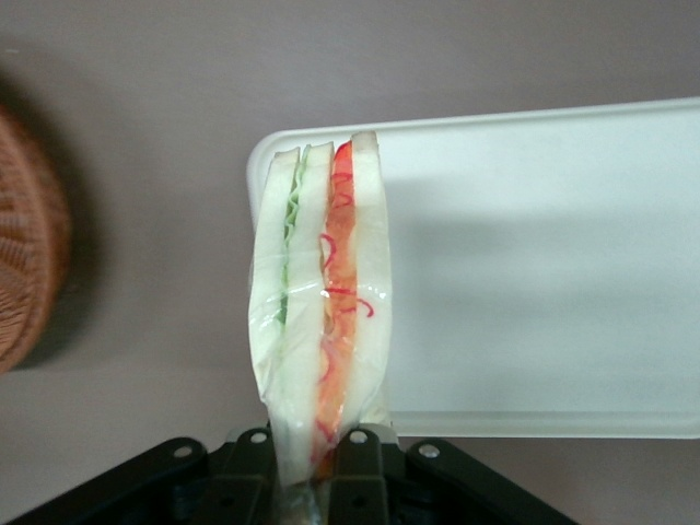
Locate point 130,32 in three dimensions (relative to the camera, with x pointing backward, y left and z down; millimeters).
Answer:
(-318, 168, -178)

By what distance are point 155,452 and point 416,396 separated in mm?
292

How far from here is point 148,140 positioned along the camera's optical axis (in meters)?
0.339

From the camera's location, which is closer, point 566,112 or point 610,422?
point 566,112

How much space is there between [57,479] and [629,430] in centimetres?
56.7

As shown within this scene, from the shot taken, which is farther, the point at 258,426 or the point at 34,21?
the point at 34,21

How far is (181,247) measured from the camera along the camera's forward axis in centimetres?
36.2

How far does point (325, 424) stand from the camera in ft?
0.392

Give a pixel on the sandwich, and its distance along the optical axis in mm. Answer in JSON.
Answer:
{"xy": [319, 296], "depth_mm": 132}

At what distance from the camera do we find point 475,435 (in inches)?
14.80

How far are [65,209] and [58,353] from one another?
0.159m

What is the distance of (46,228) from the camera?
1.004ft

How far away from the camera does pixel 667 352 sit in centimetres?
33.7

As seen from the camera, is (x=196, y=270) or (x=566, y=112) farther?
(x=196, y=270)

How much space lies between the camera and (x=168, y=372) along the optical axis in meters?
0.398

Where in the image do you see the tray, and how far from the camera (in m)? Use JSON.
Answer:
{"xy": [547, 275], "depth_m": 0.331}

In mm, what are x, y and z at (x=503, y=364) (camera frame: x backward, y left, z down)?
(-355, -126, 81)

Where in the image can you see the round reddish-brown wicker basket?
(27,234)

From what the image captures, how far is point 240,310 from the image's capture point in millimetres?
372

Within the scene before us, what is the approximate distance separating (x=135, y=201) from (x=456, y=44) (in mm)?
281
